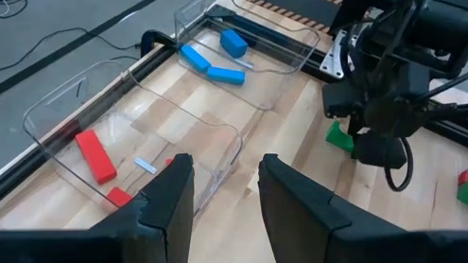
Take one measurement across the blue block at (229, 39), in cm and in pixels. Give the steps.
Physical size ≈ 7.1 cm
Edges: (221, 32), (244, 54)
Size in pixels = sqrt((244 - 221)^2 + (54 - 32)^2) = 32 px
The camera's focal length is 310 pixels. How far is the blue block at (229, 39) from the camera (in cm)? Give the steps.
Distance = focal length * physical size / size in pixels = 310 * 7.1 / 32 = 68.8 cm
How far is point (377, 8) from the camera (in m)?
0.885
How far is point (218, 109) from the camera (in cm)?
57.1
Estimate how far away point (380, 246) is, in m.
0.044
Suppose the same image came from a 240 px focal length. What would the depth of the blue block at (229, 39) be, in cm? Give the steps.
Distance = focal length * physical size / size in pixels = 240 * 7.1 / 32 = 53.2 cm
